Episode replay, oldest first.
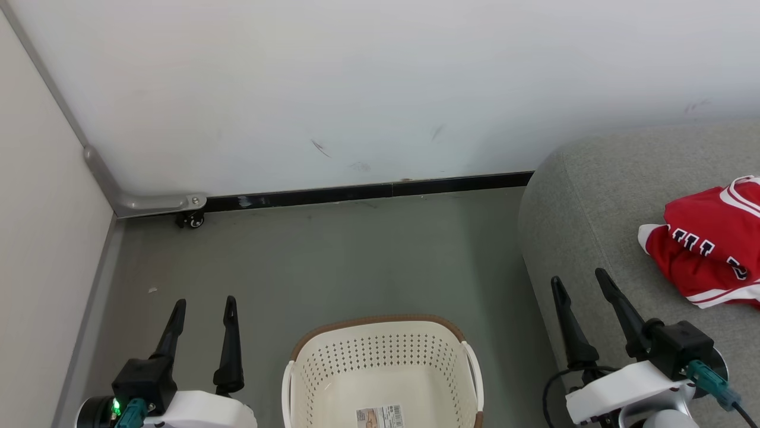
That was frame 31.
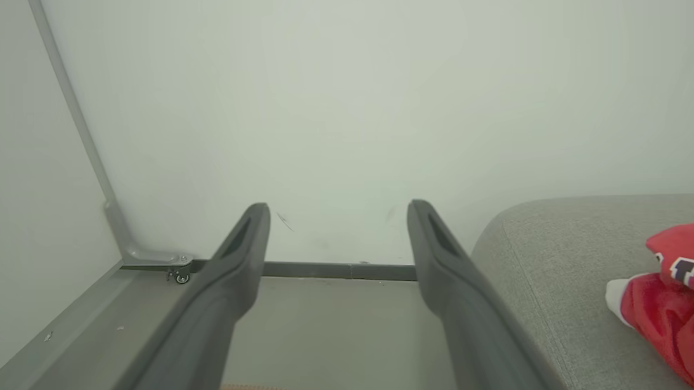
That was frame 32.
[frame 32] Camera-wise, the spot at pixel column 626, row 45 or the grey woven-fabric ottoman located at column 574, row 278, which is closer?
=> The grey woven-fabric ottoman located at column 574, row 278
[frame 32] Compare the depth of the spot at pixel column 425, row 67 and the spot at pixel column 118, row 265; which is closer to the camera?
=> The spot at pixel column 425, row 67
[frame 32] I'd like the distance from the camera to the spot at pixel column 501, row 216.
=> 55 cm
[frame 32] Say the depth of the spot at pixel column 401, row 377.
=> 70 cm
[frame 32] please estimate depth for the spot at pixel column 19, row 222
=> 72 cm
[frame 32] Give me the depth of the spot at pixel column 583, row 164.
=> 77 cm
